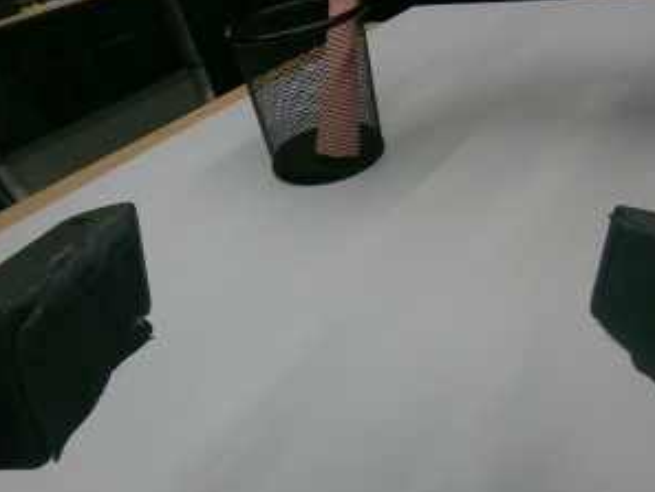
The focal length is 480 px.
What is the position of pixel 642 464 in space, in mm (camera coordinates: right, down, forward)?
(95, 66, 142)

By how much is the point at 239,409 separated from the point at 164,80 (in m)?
1.846

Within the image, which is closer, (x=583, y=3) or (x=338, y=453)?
(x=338, y=453)

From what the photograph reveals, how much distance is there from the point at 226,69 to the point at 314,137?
69.23 inches

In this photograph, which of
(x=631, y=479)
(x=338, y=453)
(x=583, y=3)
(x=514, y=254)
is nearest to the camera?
(x=631, y=479)

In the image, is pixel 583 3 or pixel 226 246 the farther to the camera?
pixel 583 3

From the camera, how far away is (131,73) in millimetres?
1762

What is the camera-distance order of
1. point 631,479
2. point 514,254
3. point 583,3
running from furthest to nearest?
point 583,3
point 514,254
point 631,479

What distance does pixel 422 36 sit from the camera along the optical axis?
0.544m

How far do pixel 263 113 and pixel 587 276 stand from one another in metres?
0.206

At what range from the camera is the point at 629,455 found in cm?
14.5

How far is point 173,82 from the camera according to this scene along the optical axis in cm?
179.6

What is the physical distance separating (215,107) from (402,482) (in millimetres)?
517

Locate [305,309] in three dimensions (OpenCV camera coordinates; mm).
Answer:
(-11, 31, 230)

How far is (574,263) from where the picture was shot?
8.41 inches

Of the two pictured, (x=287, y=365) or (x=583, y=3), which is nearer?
(x=287, y=365)

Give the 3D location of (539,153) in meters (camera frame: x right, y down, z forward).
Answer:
(0.131, -0.057, 0.293)

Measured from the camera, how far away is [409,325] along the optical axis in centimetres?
20.7

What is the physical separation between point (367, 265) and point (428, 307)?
0.045 meters

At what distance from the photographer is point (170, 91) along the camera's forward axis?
1799 mm

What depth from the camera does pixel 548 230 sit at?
0.236 m

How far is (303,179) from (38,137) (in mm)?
1700

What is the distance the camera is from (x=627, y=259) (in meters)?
0.080
